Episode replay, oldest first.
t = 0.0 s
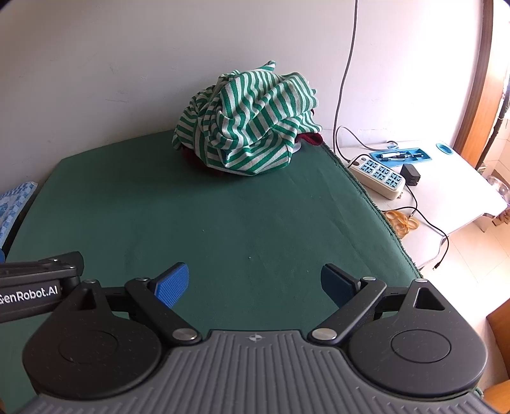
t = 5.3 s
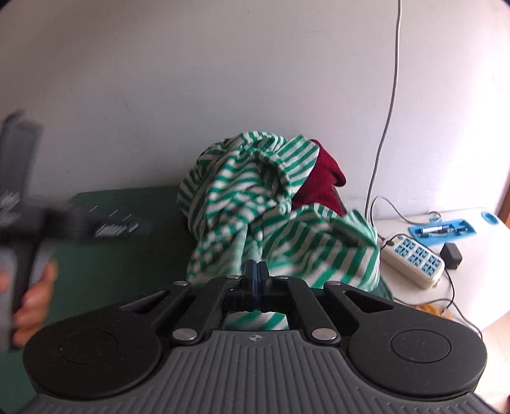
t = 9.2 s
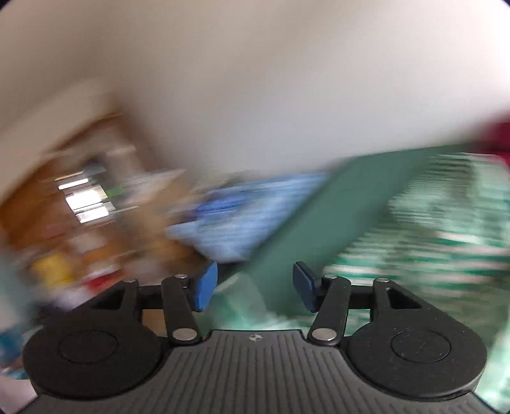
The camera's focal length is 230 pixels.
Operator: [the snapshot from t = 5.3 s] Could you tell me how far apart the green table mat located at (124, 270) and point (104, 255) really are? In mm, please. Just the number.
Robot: 73
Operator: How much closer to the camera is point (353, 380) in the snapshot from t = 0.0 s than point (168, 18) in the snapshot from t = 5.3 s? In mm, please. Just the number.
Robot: 344
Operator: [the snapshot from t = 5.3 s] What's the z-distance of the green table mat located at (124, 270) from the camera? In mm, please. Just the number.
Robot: 356
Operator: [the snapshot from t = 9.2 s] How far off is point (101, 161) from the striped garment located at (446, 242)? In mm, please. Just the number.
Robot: 2712
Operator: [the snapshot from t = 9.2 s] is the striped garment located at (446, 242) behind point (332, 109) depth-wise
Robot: no
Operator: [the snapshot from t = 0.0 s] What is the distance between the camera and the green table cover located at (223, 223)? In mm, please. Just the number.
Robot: 368
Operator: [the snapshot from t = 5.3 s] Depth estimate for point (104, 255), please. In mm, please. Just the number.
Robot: 388
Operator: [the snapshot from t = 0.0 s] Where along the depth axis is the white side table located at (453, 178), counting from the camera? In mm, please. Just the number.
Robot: 610
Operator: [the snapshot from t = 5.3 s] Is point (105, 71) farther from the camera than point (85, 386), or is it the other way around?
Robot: point (105, 71)
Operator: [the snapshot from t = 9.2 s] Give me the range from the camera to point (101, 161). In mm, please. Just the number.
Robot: 2137
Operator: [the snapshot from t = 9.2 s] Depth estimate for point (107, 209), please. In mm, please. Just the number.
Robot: 2226
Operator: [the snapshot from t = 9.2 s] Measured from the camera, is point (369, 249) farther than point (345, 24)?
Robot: no
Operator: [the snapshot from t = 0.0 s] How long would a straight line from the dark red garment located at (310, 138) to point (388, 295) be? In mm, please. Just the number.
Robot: 439
